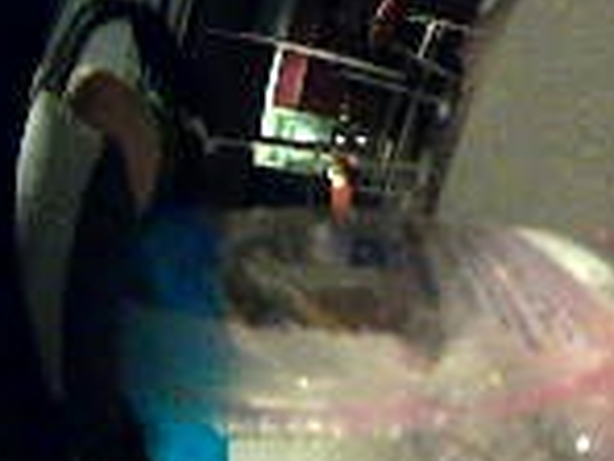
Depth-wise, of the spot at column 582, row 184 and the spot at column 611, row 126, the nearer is the spot at column 611, row 126.
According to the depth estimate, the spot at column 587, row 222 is 13.1 cm from the camera.
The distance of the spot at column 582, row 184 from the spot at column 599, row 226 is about 2.7 cm.
